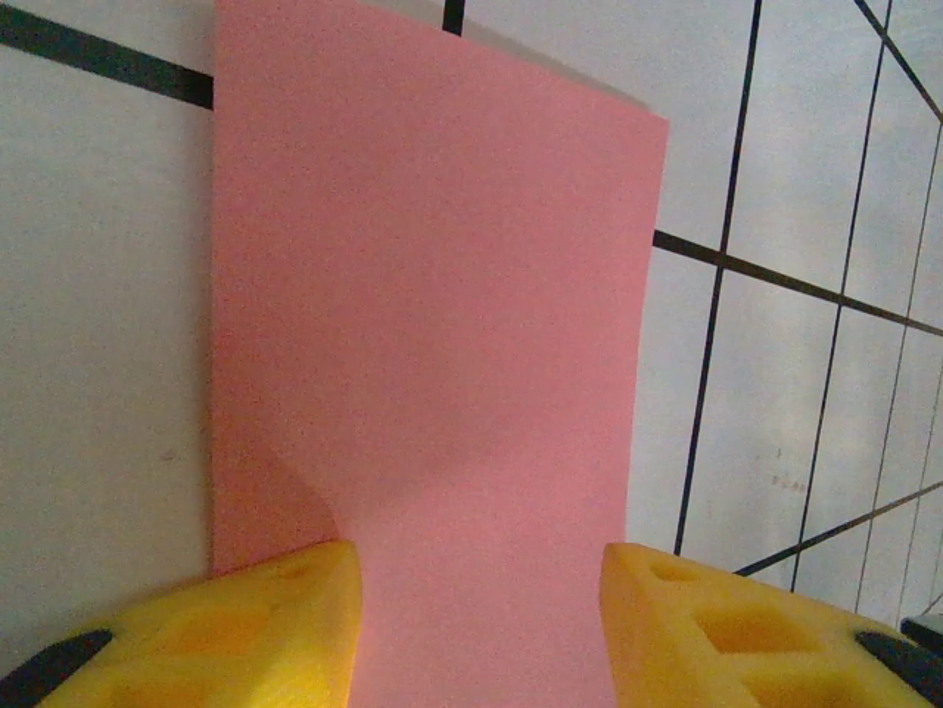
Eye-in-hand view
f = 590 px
**Question:** How far do I need to slide sideways to line up with the paper at pixel (442, 325)? Measure in cm.
**Answer:** About 0.6 cm left.

**Question:** Using the camera on my hand, how far up or down is the paper at pixel (442, 325) from where I point? Measure in cm.
**Answer:** Shift 3.3 cm up to line up.

**Question:** Project the fingertip-to-paper at pixel (442, 325) vector onto the approach axis: how long is it? Measure in cm.
**Answer:** I'd say 2.4 cm.

